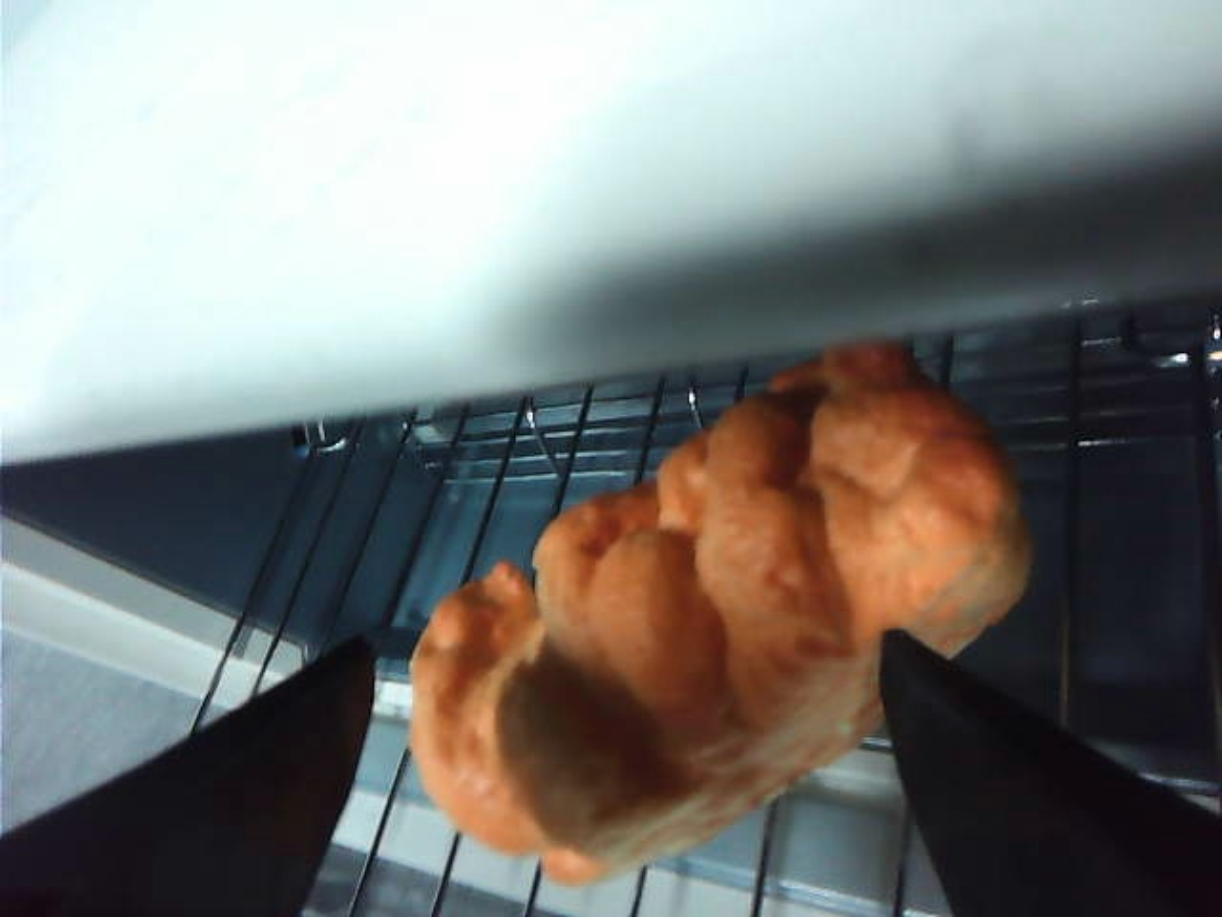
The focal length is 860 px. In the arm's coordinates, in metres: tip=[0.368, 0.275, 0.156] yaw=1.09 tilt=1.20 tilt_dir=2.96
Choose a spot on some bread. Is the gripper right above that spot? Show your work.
Bread: at (726, 612)
Where the gripper would land: (633, 662)
Gap right in the picture ~ 0.015 m
Gap up in the picture ~ 0.004 m
Picture right, in the arm's axes = (cos(yaw), sin(yaw)) = (cos(1.09), sin(1.09)) = (0.462, 0.887)
Picture up, in the arm's axes = (-sin(yaw), cos(yaw)) = (-0.887, 0.462)
Move = gap right * picture right + gap up * picture up = 0.015 * (0.462, 0.887) + 0.004 * (-0.887, 0.462) = (0.003, 0.015) m
Target = tip + move = (0.368, 0.275) + (0.003, 0.015) = (0.371, 0.290) m
Distance to move = sqrt(0.003**2 + 0.015**2) = 0.015 m
Lined up (within 0.02 m)? 0.015 < 0.02, so yes
